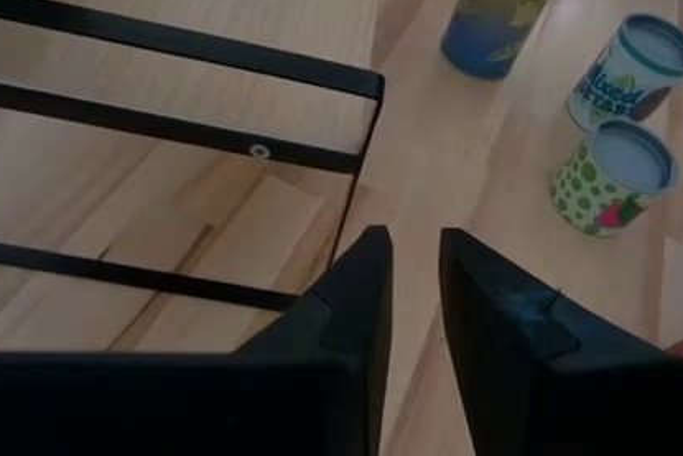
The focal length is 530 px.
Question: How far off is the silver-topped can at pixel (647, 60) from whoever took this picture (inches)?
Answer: 15.0 inches

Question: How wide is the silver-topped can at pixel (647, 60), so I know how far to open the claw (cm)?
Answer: 6.2 centimetres

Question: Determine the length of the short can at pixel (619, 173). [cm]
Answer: 8.5 centimetres

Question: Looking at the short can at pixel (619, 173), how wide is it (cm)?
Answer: 5.8 centimetres

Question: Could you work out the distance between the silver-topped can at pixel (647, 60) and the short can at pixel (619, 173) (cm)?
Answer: 9.3 centimetres

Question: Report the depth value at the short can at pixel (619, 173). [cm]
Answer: 35.2 centimetres

